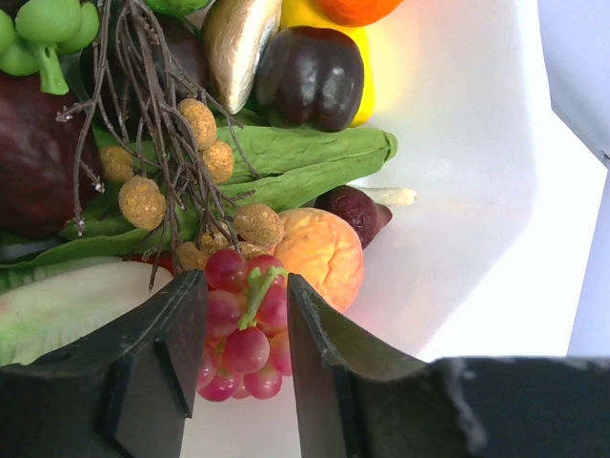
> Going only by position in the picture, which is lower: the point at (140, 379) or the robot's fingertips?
The point at (140, 379) is lower in the picture.
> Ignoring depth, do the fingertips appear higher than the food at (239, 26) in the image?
No.
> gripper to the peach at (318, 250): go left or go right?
Right, judging by the image.
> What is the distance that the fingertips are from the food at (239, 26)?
Close to 0.123 m.
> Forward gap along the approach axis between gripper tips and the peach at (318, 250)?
Around 0.044 m to go.
